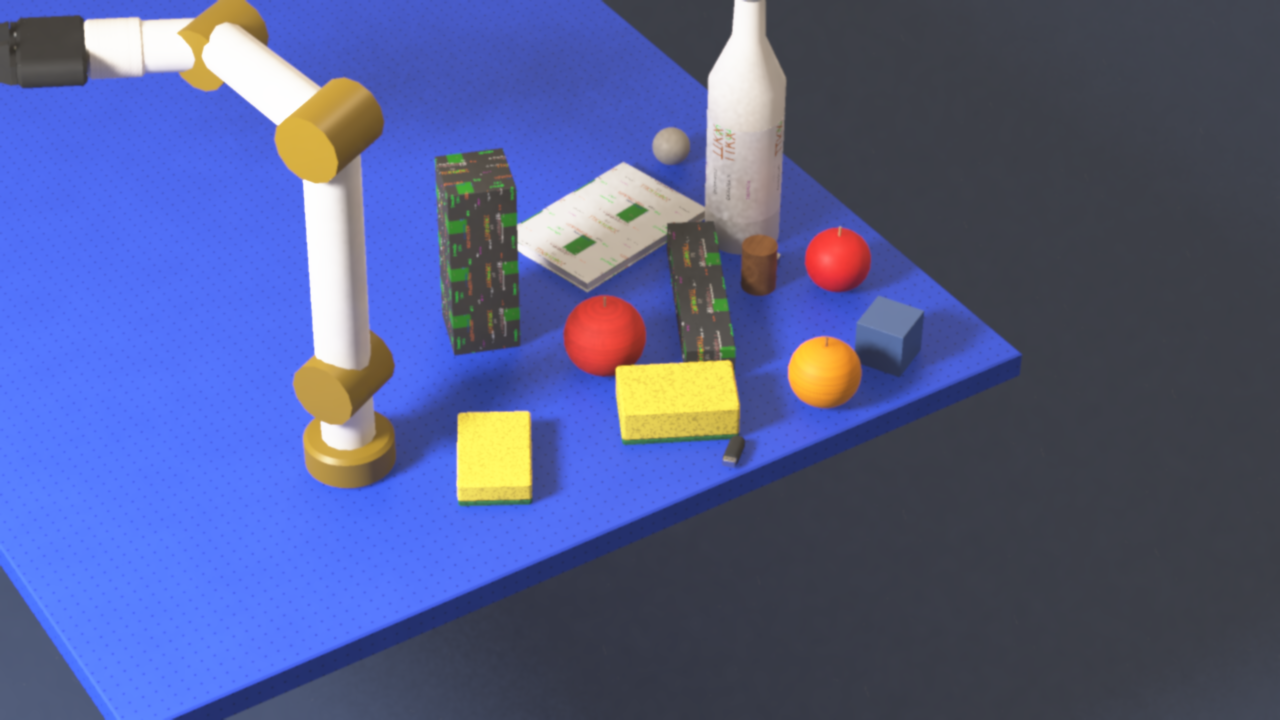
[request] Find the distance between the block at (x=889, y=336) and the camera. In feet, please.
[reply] 8.8
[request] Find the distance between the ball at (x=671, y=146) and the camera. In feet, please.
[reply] 9.6
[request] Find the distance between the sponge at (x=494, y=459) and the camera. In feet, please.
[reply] 8.4
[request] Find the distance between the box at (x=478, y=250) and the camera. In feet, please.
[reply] 8.7
